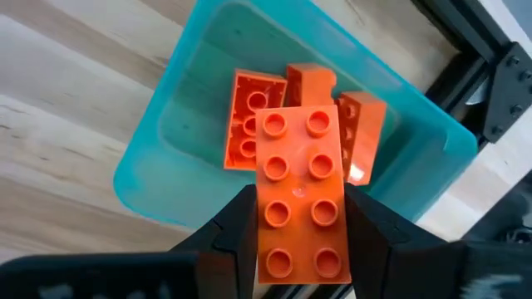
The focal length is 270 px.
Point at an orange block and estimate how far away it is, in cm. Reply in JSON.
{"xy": [303, 253], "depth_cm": 9.0}
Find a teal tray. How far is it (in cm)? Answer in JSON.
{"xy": [244, 34], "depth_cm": 17.3}
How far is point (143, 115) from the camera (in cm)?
18.0
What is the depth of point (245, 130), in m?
0.163
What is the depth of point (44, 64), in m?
0.158
